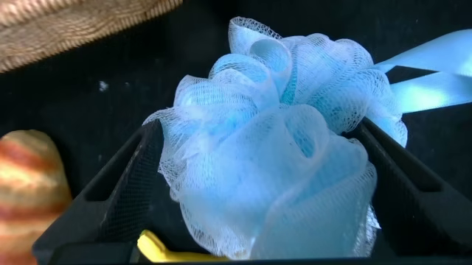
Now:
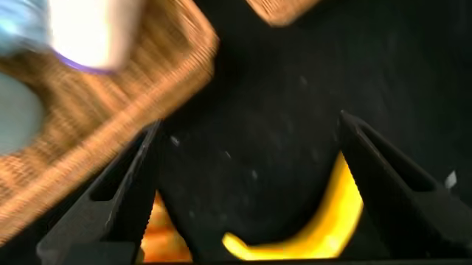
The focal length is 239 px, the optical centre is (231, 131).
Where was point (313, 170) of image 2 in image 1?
hidden
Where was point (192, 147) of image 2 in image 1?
[127, 102]
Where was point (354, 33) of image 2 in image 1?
[407, 16]
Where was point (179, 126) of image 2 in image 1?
[114, 64]
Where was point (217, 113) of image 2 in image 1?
[178, 63]
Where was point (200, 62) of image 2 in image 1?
out of view
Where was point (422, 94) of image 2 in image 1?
[442, 127]
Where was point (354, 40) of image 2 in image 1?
[402, 26]
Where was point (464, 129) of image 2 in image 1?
[460, 179]
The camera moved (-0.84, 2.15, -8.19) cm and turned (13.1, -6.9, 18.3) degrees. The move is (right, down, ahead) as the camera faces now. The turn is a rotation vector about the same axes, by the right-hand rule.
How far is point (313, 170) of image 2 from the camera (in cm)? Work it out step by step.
In image 1: hidden, so can't triangulate
Depth by eye ≈ 26.4 cm
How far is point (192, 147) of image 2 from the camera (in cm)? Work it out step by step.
In image 1: (127, 102)
Lens distortion: small
With the camera's turn undone = (127, 102) rotated by (-13.1, 6.9, -18.3) degrees = (163, 185)
Parallax in y = 185 - 147 = 38 px
Pixels from centre = 185 - 131 = 54 px
Depth = (focal length × move down - pixels from centre × move ahead) / parallax = (239 × 2.15 - 54 × (-8.19)) / 38 = (513.85 - (-442.26)) / 38 = 956.11 / 38 = 25.2 cm
